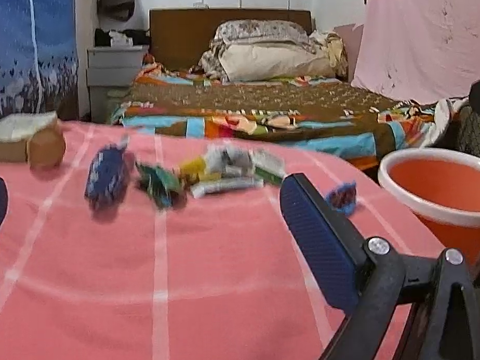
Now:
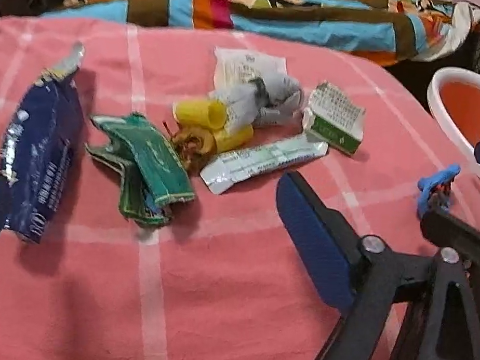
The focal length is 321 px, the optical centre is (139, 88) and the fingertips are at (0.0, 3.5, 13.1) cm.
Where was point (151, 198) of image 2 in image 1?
[165, 194]
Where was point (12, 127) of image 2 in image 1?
[96, 161]
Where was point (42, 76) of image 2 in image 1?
[110, 145]
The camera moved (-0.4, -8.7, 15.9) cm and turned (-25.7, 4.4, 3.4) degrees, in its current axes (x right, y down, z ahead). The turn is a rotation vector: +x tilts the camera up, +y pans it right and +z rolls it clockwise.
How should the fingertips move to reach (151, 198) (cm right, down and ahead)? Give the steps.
Match in image 1: (165, 194)
Lens distortion: small
Corrected for the turn = (165, 194) rotated by (25.7, -4.4, -3.4) degrees = (141, 45)
Parallax in y = 45 - 198 = -153 px
Pixels from centre = 45 - 88 = -43 px
Depth = (focal length * move down - pixels from centre * move ahead) / parallax = (321 * (-8.7) - (-43) * 15.9) / (-153) = (-2792.7 - (-683.7)) / (-153) = -2109 / (-153) = 13.8 cm
Right of the camera ≈ 0.5 cm
Down from the camera ≈ 5.0 cm
Offset = (right, down, depth) - fingertips = (0.5, 5.0, 13.8) - (0.0, 3.5, 13.1) = (0.5, 1.5, 0.7) cm
Would closing now pinch that exact spot? maybe
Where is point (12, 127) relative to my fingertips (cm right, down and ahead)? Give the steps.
Match in image 1: (96, 161)
Lens distortion: small
Corrected for the turn = (96, 161) rotated by (25.7, -4.4, -3.4) degrees = (70, 18)
Parallax in y = 18 - 127 = -109 px
Pixels from centre = 18 - 88 = -70 px
Depth = (focal length * move down - pixels from centre * move ahead) / parallax = (321 * (-8.7) - (-70) * 15.9) / (-109) = (-2792.7 - (-1113)) / (-109) = -1679.7 / (-109) = 15.4 cm
Right of the camera ≈ -6.5 cm
Down from the camera ≈ 2.0 cm
Offset = (right, down, depth) - fingertips = (-6.5, 2.0, 15.4) - (0.0, 3.5, 13.1) = (-6.5, -1.5, 2.3) cm
Would closing now pinch that exact spot? no
